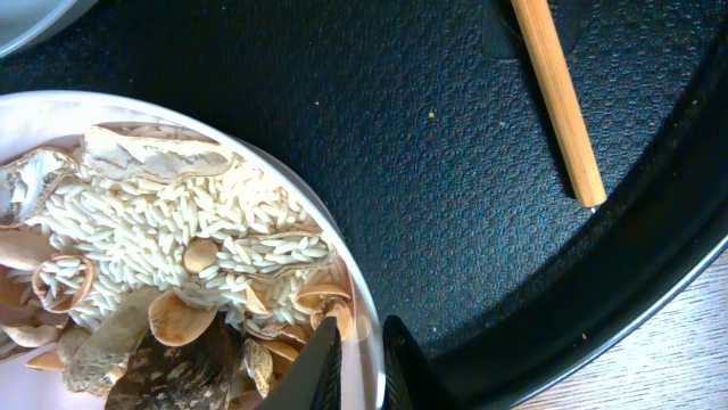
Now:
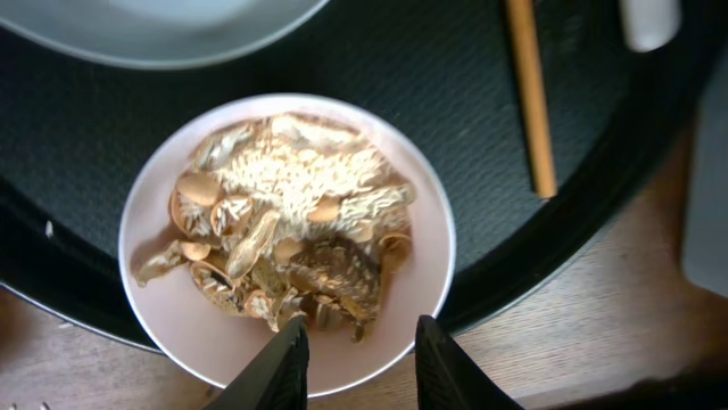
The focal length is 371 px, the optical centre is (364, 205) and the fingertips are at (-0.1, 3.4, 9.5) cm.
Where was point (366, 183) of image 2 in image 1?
[257, 216]
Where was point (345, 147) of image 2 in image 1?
[204, 166]
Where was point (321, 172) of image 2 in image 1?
[177, 207]
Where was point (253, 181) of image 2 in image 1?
[82, 231]
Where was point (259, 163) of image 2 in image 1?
[85, 204]
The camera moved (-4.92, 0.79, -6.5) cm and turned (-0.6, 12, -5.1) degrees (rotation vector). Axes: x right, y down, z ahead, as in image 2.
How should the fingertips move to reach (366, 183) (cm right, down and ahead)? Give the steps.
Match in image 1: (257, 216)
Lens distortion: small
Corrected for the turn = (257, 216) rotated by (0.6, -12, 5.1) degrees = (166, 199)
Shift in x = 166 - 366 = -200 px
Pixels from centre = 166 - 364 = -198 px
Depth = (focal length * move right - pixels from centre * move ahead) / shift = (371 * (-4.92) - (-198) * (-6.5)) / (-200) = (-1825.32 - 1287) / (-200) = -3112.32 / (-200) = 15.6 cm
Right of the camera = (x - centre x) * depth / focal length = (366 - 364) * 15.6 / 371 = 0.1 cm
Down from the camera = (y - centre y) * depth / focal length = (183 - 205) * 15.6 / 371 = -0.9 cm
Offset = (right, down, depth) - fingertips = (0.1, -0.9, 15.6) - (-0.1, 3.4, 9.5) = (0.2, -4.3, 6.1) cm
Between the fingers? no
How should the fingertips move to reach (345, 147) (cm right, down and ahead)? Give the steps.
Match in image 1: (204, 166)
Lens distortion: small
Corrected for the turn = (204, 166) rotated by (0.6, -12, 5.1) degrees = (106, 137)
Shift in x = 106 - 345 = -239 px
Pixels from centre = 106 - 364 = -258 px
Depth = (focal length * move right - pixels from centre * move ahead) / shift = (371 * (-4.92) - (-258) * (-6.5)) / (-239) = (-1825.32 - 1677) / (-239) = -3502.32 / (-239) = 14.7 cm
Right of the camera = (x - centre x) * depth / focal length = (345 - 364) * 14.7 / 371 = -0.8 cm
Down from the camera = (y - centre y) * depth / focal length = (147 - 205) * 14.7 / 371 = -2.3 cm
Offset = (right, down, depth) - fingertips = (-0.8, -2.3, 14.7) - (-0.1, 3.4, 9.5) = (-0.7, -5.7, 5.2) cm
Between the fingers? no
